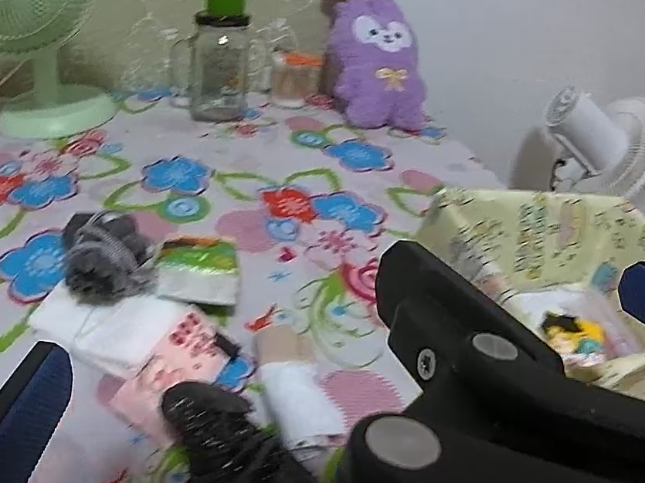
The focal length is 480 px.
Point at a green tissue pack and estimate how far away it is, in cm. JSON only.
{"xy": [201, 274], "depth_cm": 29.4}
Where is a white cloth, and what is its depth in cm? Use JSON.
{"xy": [94, 328], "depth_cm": 27.6}
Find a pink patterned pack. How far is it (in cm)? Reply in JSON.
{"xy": [171, 357], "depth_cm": 25.8}
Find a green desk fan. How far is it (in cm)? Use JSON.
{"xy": [17, 0], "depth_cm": 42.3}
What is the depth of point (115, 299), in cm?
29.4
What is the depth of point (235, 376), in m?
0.28
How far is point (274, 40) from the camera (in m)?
0.71
